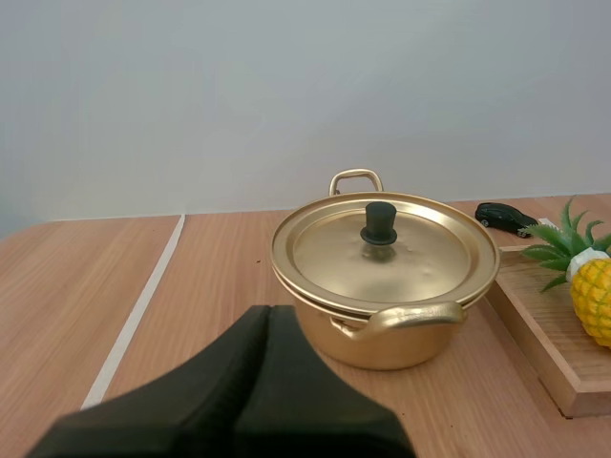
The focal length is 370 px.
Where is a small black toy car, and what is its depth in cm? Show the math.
Position in the image: (501, 217)
Opposite edges: (503, 229), (510, 206)
Span in pixels = √((510 - 503)² + (229 - 206)²) = 24 px
True span ≈ 2.9 cm
Distance = focal length · true span / span in pixels = 370 · 2.9 / 24 = 44.7 cm
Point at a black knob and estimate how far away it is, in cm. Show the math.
Position in the image: (378, 233)
Opposite edges: (379, 201), (379, 244)
Span in pixels = 244 - 201 = 43 px
True span ≈ 3.2 cm
Distance = focal length · true span / span in pixels = 370 · 3.2 / 43 = 27.5 cm
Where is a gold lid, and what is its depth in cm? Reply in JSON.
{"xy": [442, 258], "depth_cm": 26.9}
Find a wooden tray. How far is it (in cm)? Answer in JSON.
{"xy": [571, 364], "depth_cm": 25.9}
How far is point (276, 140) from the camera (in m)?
0.454
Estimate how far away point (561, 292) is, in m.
0.325
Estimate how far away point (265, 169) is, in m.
0.473
